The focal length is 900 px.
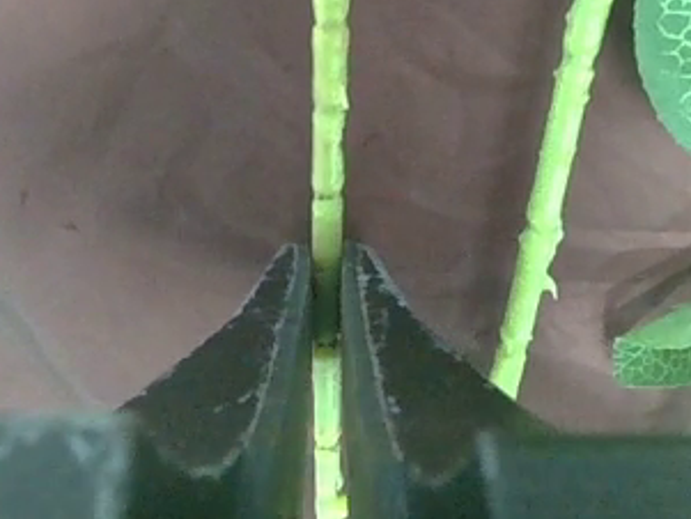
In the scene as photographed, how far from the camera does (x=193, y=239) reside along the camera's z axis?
156mm

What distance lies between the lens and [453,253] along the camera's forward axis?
5.70 inches

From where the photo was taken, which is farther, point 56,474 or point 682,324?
point 682,324

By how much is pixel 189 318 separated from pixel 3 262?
0.038m

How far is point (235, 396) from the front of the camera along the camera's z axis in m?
0.087

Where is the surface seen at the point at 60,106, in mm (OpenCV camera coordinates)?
(-48, -26, 149)

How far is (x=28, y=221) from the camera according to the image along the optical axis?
163mm

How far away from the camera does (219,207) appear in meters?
0.151

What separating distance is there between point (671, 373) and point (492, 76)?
0.054 metres

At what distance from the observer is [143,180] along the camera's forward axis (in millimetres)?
152

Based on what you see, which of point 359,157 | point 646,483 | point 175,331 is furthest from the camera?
point 175,331

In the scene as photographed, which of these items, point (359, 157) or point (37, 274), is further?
point (37, 274)

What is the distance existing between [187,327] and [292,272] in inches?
1.67

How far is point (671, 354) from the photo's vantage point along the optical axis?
14.0 cm

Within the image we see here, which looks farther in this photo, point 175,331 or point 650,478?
point 175,331

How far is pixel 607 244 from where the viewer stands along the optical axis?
0.138m

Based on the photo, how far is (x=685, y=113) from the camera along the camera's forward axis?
4.58 inches

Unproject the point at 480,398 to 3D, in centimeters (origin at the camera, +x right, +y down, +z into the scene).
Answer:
(1.3, 1.3, 8.7)

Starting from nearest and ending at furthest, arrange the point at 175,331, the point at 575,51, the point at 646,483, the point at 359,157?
the point at 646,483
the point at 575,51
the point at 359,157
the point at 175,331

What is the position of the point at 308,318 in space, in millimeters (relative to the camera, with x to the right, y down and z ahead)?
(-6, 9, 139)

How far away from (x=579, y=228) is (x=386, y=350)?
5.1cm

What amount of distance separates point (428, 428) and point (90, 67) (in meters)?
0.093

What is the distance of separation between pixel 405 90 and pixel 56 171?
0.212 feet
